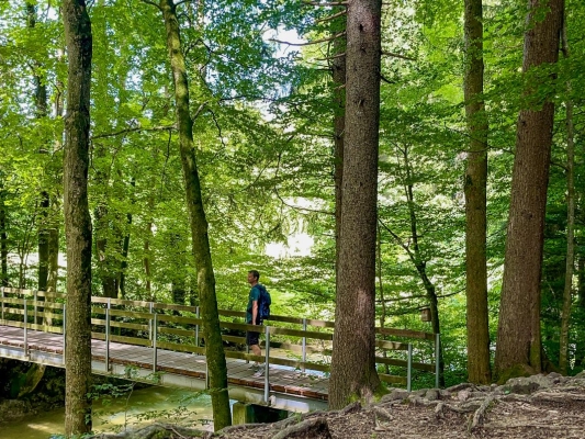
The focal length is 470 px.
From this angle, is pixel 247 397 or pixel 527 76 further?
pixel 247 397

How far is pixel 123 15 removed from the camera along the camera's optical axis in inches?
347

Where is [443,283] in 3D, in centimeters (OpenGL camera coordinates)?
(346, -147, -1094)

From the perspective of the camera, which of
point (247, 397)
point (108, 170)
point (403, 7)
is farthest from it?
point (108, 170)

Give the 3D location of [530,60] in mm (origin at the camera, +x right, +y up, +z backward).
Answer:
(3305, 2203, -6682)

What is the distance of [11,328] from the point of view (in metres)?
12.8

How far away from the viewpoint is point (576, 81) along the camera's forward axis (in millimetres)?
6064

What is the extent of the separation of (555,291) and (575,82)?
6.04 metres

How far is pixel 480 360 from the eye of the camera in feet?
24.6

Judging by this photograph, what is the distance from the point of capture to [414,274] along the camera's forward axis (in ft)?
35.8

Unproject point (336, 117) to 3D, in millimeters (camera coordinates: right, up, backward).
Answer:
(843, 1957, -9161)

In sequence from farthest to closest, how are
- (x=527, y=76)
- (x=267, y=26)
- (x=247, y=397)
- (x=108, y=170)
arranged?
(x=108, y=170), (x=267, y=26), (x=247, y=397), (x=527, y=76)

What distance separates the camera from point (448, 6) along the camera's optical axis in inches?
383

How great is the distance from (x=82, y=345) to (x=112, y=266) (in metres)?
10.1

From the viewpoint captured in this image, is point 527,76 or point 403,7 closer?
point 527,76

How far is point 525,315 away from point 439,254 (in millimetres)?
4021

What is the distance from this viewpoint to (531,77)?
19.6ft

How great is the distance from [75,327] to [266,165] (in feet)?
16.3

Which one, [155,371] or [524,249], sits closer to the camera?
[524,249]

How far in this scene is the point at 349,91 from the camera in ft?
18.8

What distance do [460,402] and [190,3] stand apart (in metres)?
9.50

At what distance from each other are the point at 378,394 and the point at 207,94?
6.10m

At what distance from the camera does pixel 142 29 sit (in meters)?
8.77
